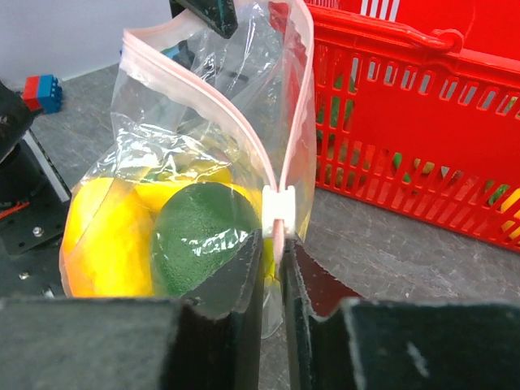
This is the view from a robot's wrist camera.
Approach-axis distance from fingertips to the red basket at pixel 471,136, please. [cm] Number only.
16.0
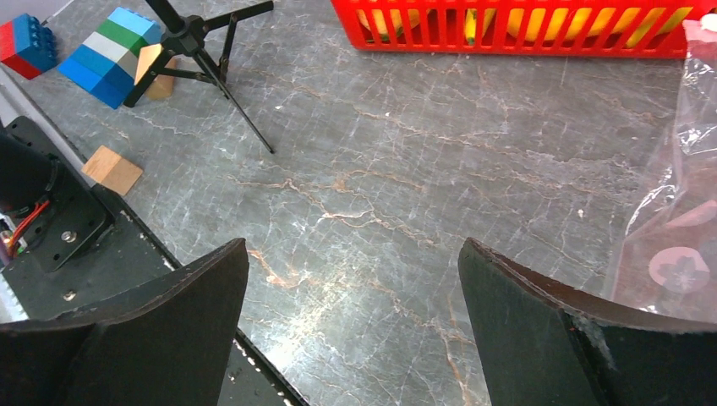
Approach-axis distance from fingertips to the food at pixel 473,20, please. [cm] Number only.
21.5
